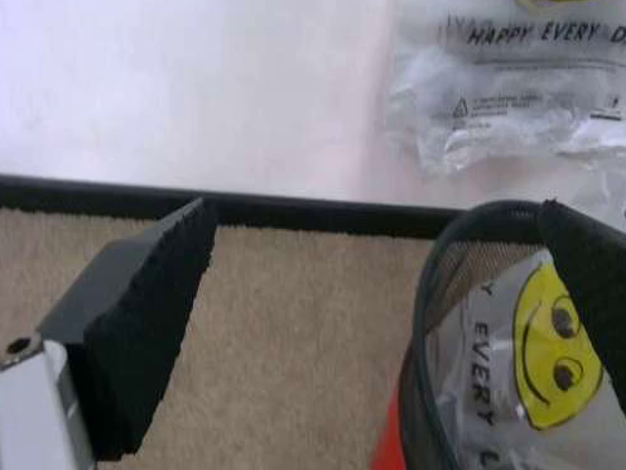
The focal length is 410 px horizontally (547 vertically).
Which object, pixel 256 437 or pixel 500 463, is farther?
pixel 256 437

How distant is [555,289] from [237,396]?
0.376 metres

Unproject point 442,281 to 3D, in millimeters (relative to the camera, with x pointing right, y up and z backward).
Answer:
(109, -29, -338)

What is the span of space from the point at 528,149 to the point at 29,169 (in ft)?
2.140

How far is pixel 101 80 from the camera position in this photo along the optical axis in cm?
49.8

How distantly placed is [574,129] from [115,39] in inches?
21.19

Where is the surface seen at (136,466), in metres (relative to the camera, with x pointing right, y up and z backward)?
(-0.194, -0.192, -0.477)

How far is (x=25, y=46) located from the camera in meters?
0.474

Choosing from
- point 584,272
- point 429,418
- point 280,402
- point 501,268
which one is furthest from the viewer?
point 280,402

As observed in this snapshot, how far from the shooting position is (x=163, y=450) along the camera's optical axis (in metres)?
0.486

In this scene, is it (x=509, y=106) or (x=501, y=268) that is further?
(x=509, y=106)

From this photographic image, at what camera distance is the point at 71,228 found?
62.0 cm

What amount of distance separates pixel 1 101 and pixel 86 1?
0.172 metres

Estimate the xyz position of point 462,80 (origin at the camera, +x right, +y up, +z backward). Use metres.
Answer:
(0.158, 0.122, -0.415)

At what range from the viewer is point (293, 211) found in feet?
2.062

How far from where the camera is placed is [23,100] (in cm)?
51.8

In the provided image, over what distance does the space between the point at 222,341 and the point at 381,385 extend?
0.701 feet

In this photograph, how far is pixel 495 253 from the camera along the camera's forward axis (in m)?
0.351

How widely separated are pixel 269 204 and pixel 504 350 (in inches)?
15.36

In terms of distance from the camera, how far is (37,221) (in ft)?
2.031

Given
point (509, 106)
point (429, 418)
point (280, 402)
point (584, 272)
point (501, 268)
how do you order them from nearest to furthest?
1. point (584, 272)
2. point (429, 418)
3. point (501, 268)
4. point (509, 106)
5. point (280, 402)

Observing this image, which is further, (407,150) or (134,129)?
(134,129)

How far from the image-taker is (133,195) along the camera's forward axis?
0.606m
